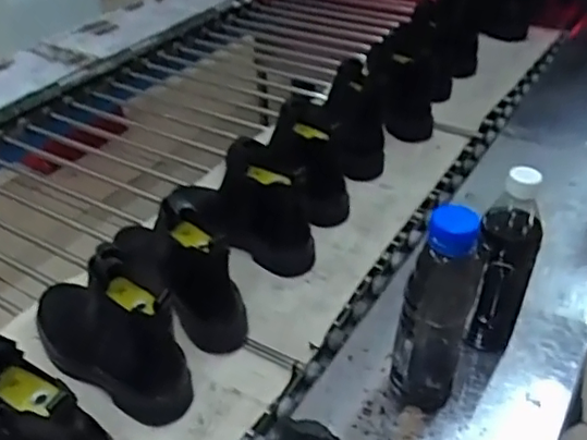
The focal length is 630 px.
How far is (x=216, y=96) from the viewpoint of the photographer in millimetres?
1289

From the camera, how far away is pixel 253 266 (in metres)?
0.840

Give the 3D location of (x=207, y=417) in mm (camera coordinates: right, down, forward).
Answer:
(-91, 209, 662)

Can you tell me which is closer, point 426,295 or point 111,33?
point 426,295

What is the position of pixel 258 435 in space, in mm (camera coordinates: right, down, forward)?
(-35, 217, 634)

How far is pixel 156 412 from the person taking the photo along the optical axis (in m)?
0.648

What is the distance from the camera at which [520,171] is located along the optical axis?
0.585 meters

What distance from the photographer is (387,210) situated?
947 millimetres

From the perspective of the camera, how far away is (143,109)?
49.69 inches

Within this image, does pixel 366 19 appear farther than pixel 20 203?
Yes

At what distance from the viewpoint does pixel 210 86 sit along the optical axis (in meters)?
1.320

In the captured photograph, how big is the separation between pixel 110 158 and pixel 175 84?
1.014ft

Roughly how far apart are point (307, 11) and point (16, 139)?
0.874 metres

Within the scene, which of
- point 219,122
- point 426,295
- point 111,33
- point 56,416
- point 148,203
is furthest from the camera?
point 111,33

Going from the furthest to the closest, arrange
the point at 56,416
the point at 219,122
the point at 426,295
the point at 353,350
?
1. the point at 219,122
2. the point at 353,350
3. the point at 426,295
4. the point at 56,416

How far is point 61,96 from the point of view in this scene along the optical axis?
49.81 inches

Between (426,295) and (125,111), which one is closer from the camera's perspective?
(426,295)

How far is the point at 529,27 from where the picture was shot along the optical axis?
1512 mm

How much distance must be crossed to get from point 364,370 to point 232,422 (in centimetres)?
14.8

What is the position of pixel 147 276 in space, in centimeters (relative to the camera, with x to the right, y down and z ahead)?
(-17.3, 6.7, 74.1)

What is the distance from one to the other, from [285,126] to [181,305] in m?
0.342

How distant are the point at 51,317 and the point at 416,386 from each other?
0.423 metres

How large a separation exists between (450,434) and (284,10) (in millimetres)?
1391
